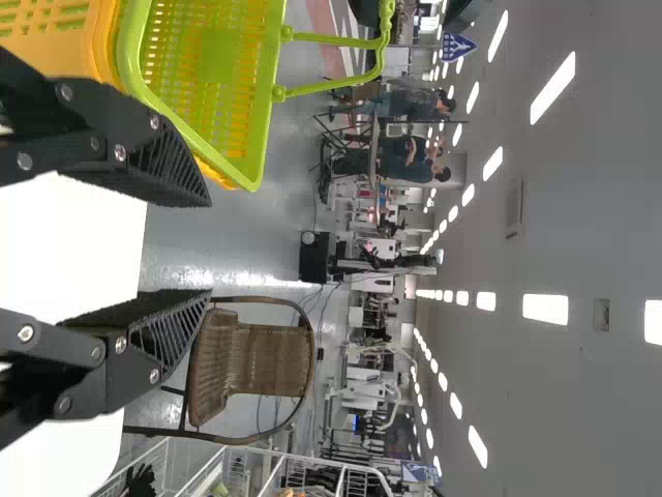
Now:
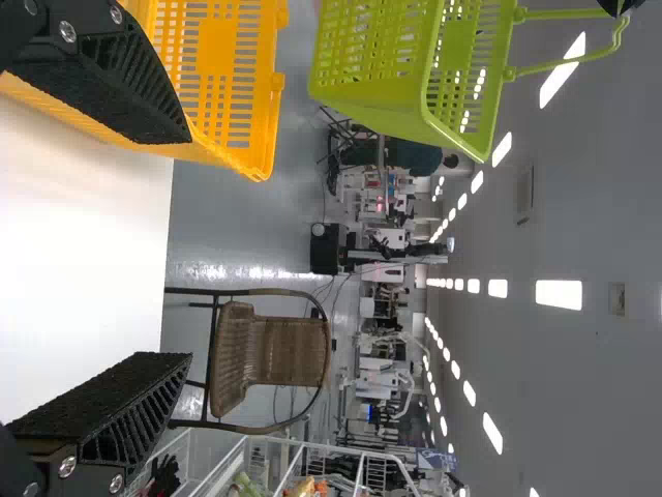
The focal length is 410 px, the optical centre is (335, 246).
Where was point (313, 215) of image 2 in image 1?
[304, 224]
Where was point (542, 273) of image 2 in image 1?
[529, 288]
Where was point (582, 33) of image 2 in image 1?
[572, 52]
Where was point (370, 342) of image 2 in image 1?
[358, 352]
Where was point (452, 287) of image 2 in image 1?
[441, 298]
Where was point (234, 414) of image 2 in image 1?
[215, 423]
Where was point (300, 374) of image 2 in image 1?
[283, 383]
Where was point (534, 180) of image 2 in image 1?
[523, 195]
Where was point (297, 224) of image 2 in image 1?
[287, 232]
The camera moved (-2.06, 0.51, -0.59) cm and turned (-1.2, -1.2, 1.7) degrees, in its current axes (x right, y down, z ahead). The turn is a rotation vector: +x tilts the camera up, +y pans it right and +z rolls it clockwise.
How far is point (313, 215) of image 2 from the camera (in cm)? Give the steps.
Match in image 1: (304, 224)
Lens distortion: small
With the camera's turn undone = (304, 224) rotated by (1.2, 1.2, -1.7) degrees = (312, 216)
Parallax in x = 312 − 313 = -1 px, too small to triangulate
Depth by eye ≈ 477.0 cm
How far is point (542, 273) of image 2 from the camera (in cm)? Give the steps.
Match in image 1: (529, 288)
Lens distortion: small
With the camera's turn undone = (529, 288) rotated by (1.2, 1.2, -1.7) degrees = (540, 274)
Parallax in x = 540 − 542 = -2 px, too small to triangulate
Depth by eye ≈ 475.3 cm
